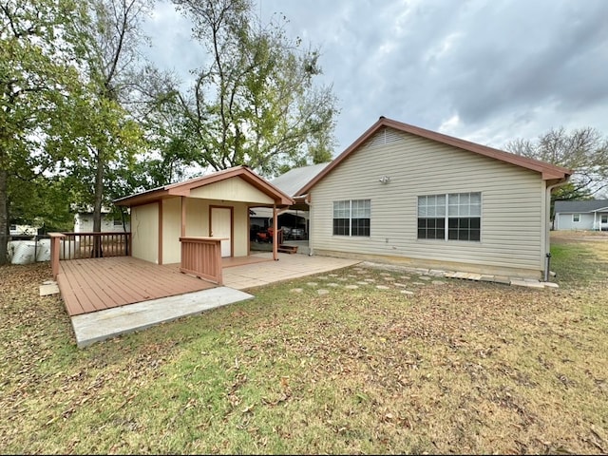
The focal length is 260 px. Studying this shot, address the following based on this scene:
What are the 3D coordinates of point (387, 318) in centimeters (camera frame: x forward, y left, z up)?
(436, -139, -152)

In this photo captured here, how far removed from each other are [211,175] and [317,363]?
21.3 feet

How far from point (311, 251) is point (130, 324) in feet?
28.7

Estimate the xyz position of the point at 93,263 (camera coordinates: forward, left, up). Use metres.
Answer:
(9.26, 7.46, -1.26)

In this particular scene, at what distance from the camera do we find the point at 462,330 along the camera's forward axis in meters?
3.94

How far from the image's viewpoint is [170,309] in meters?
4.59

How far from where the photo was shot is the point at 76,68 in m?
8.95

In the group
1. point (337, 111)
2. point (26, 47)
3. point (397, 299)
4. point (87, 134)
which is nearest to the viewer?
point (397, 299)

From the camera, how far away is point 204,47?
51.1ft

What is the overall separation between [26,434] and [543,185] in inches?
391

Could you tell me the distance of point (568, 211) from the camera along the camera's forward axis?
126 feet

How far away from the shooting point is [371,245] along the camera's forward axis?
1015 cm

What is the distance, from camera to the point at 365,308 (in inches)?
192

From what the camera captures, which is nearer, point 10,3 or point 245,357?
point 245,357

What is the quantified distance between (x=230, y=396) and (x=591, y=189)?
39.0m

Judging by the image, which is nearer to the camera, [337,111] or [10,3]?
[10,3]

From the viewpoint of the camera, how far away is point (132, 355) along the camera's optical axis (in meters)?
3.14

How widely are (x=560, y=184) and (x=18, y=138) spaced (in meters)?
15.8

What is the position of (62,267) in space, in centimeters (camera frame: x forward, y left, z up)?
(830, 769, -125)

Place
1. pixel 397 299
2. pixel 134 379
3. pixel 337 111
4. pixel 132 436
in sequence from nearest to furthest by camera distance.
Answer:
pixel 132 436
pixel 134 379
pixel 397 299
pixel 337 111

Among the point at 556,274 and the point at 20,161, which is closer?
the point at 556,274

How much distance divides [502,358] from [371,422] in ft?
6.77

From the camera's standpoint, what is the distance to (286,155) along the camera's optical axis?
2314 centimetres
